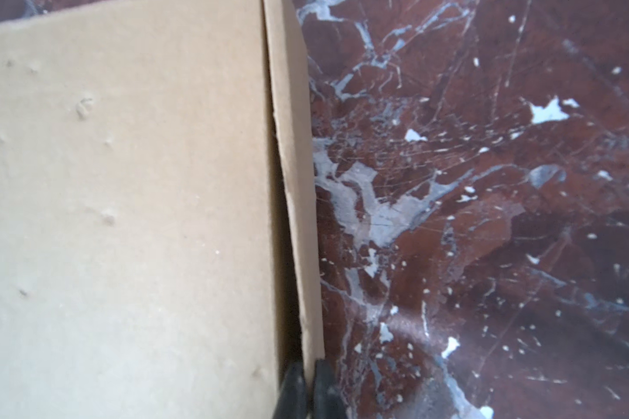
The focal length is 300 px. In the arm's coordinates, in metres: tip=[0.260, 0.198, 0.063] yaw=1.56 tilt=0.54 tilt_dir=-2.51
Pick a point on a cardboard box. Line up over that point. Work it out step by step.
Cardboard box: pixel (108, 198)
Going straight down, the gripper lands at: (345, 309)
Gap right in the image ~ -0.062 m
Gap up in the image ~ 0.051 m
Image right, in the arm's axes = (cos(yaw), sin(yaw)) = (cos(1.56), sin(1.56)) = (0.011, 1.000)
Image up, in the arm's axes = (-sin(yaw), cos(yaw)) = (-1.000, 0.011)
Move = gap right * image right + gap up * image up = -0.062 * (0.011, 1.000) + 0.051 * (-1.000, 0.011) = (-0.052, -0.061) m
Target = tip + move = (0.260, 0.198) + (-0.052, -0.061) = (0.208, 0.137) m
Distance to move = sqrt((-0.052)**2 + (-0.061)**2) = 0.080 m
Lined up before the move (within 0.02 m)? 0.080 >= 0.02, so no
